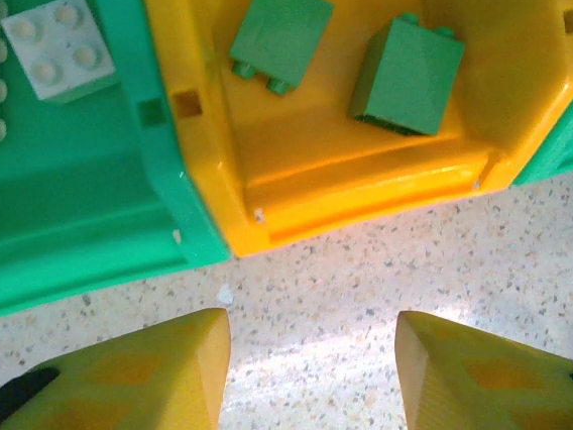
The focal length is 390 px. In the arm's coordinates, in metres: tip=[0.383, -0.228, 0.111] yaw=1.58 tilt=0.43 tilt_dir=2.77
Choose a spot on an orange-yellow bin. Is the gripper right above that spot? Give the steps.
Orange-yellow bin: pixel (284, 170)
Spot straight below the gripper: (279, 243)
Error right in the image ≈ 0.002 m
Error up in the image ≈ 0.036 m
Image right, in the arm's axes = (cos(yaw), sin(yaw)) = (cos(1.58), sin(1.58)) = (-0.009, 1.000)
Image up, in the arm's axes = (-sin(yaw), cos(yaw)) = (-1.000, -0.009)
Move = error right × image right + error up × image up = 0.002 × (-0.009, 1.000) + 0.036 × (-1.000, -0.009) = (-0.036, 0.002) m
Goal = tip + move = (0.383, -0.228) + (-0.036, 0.002) = (0.347, -0.226) m
Distance to move = √((-0.036)² + 0.002²) = 0.036 m
Lined up (within 0.02 m)? 0.036 ≥ 0.02, so no
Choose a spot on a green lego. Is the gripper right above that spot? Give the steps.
Green lego: pixel (282, 26)
Spot straight below the gripper: (279, 243)
Error right in the image ≈ 0.000 m
Error up in the image ≈ 0.095 m
Image right, in the arm's axes = (cos(yaw), sin(yaw)) = (cos(1.58), sin(1.58)) = (-0.009, 1.000)
Image up, in the arm's axes = (-sin(yaw), cos(yaw)) = (-1.000, -0.009)
Move = error right × image right + error up × image up = 0.000 × (-0.009, 1.000) + 0.095 × (-1.000, -0.009) = (-0.095, -0.001) m
Goal = tip + move = (0.383, -0.228) + (-0.095, -0.001) = (0.288, -0.229) m
Distance to move = √((-0.095)² + (-0.001)²) = 0.095 m
Lined up (within 0.02 m)? 0.095 ≥ 0.02, so no
